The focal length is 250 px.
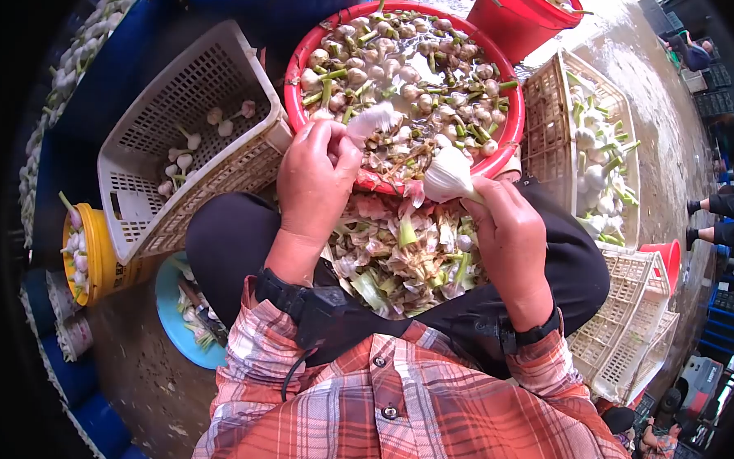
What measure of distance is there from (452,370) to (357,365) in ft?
0.365

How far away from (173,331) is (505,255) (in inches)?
35.65

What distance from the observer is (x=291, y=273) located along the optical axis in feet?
0.751

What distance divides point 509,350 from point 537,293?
0.243 ft

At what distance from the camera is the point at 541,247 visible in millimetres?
210

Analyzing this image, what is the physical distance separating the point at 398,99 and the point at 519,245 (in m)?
0.470

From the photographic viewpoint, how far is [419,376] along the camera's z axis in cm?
22.2

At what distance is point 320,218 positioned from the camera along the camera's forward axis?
0.232 metres

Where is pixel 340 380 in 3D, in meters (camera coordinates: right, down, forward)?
(-0.032, 0.160, 0.234)

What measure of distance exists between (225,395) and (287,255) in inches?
6.80

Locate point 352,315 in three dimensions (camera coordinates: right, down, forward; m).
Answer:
(-0.024, 0.131, 0.371)

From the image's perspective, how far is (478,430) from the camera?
0.421 ft

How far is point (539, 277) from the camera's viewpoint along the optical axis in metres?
0.211

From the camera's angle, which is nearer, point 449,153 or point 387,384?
point 387,384

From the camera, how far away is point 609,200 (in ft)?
1.287

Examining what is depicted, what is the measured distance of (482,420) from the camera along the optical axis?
142 millimetres

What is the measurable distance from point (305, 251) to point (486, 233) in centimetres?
18.1

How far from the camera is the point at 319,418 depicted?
0.166 m

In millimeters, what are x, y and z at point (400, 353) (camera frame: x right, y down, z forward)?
(36, 143, 264)
